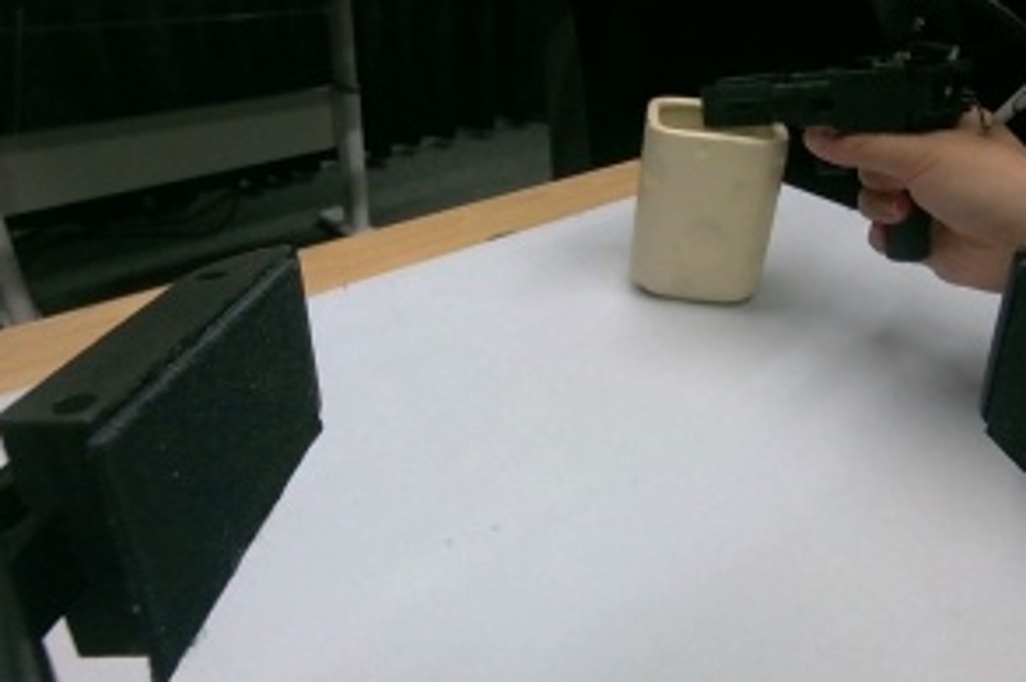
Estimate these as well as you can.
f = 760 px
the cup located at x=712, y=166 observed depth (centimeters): 42.6
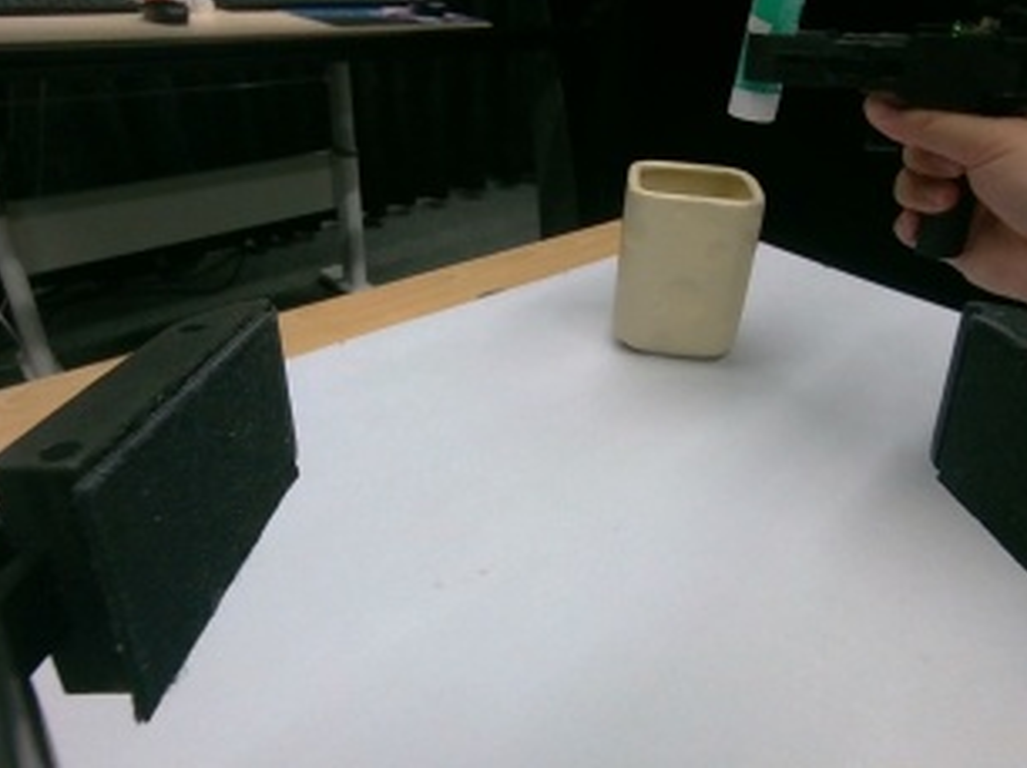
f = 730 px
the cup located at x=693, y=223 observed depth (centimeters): 42.5
